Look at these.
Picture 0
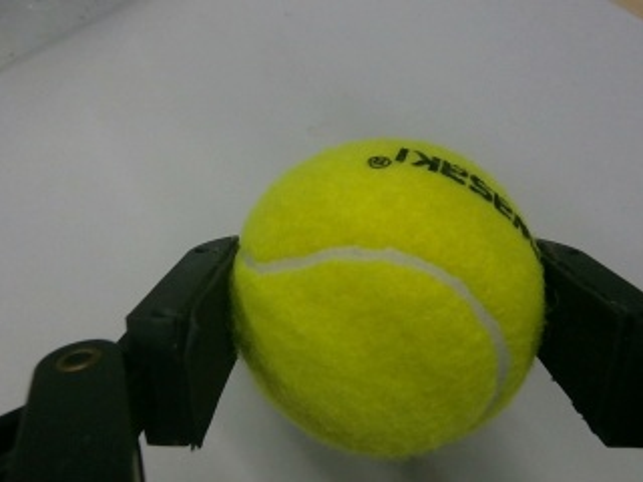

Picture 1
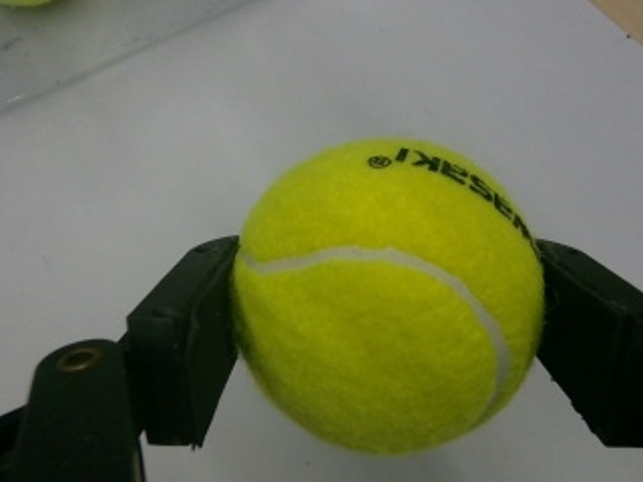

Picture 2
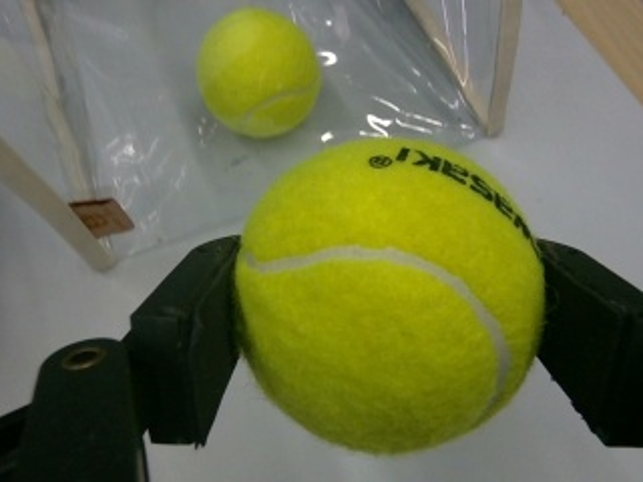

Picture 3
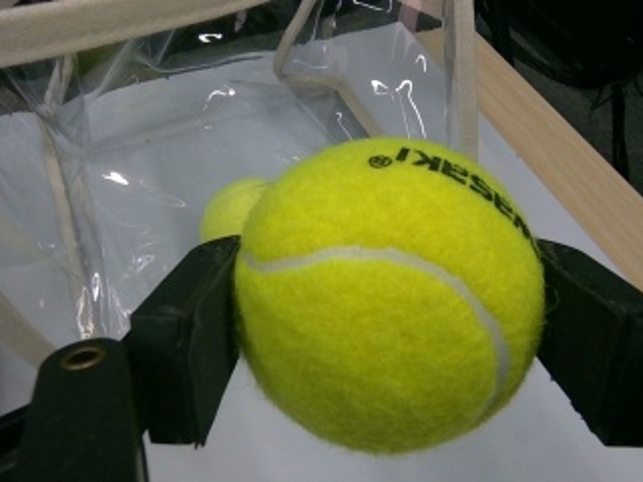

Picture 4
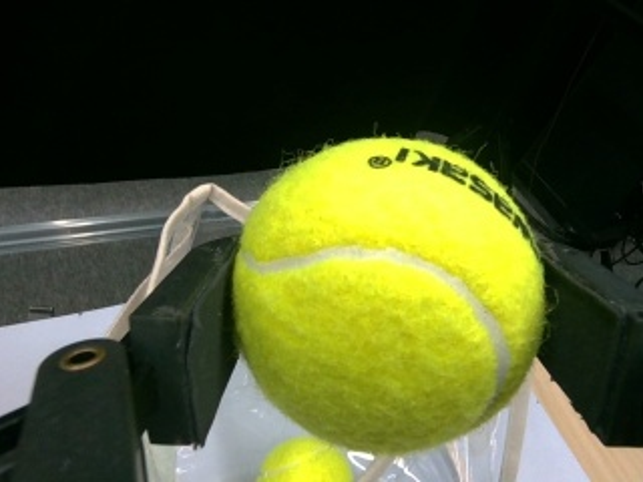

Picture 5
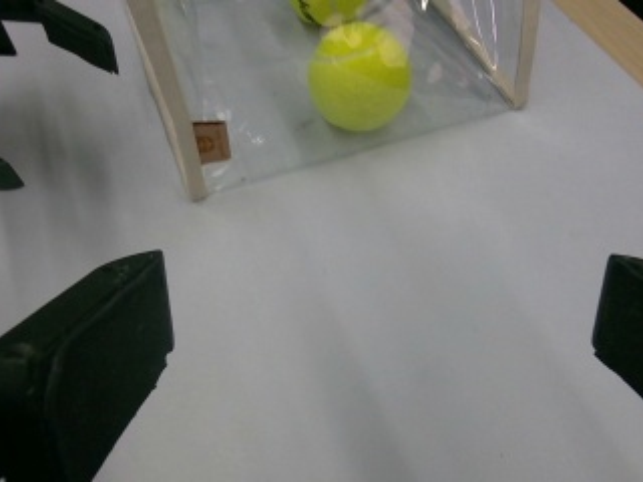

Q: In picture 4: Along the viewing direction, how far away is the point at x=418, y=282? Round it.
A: 7 centimeters
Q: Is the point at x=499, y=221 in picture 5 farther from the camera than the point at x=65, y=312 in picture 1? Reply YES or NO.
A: YES
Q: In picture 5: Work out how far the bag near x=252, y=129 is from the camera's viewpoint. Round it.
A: 31 centimeters
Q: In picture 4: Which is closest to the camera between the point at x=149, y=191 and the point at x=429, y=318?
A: the point at x=429, y=318
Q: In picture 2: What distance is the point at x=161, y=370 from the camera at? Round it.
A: 7 centimeters
